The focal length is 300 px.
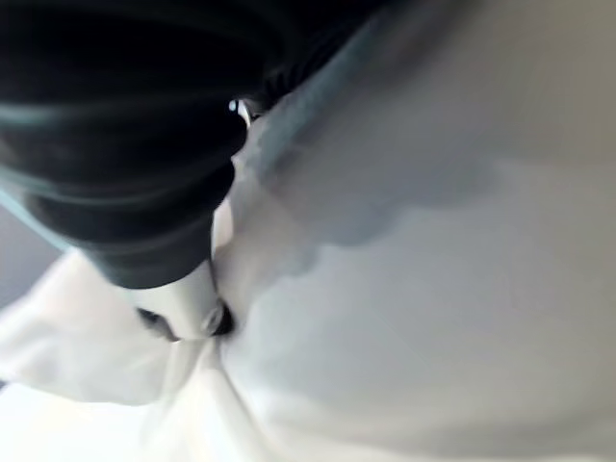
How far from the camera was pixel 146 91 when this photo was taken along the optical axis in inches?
3.36

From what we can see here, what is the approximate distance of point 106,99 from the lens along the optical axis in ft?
0.269

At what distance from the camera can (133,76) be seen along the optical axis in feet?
0.267

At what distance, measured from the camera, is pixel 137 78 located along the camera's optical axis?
8.2 centimetres

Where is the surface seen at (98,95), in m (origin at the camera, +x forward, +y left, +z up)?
(0.081, 0.052, 0.040)

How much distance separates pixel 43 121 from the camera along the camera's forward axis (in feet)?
0.275

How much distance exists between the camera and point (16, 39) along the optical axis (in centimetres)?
6.7

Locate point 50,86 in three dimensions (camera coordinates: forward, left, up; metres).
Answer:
(0.075, 0.060, 0.039)

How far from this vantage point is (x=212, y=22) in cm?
8.6

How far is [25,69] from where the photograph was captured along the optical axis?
0.071 metres

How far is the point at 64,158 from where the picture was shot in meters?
0.096
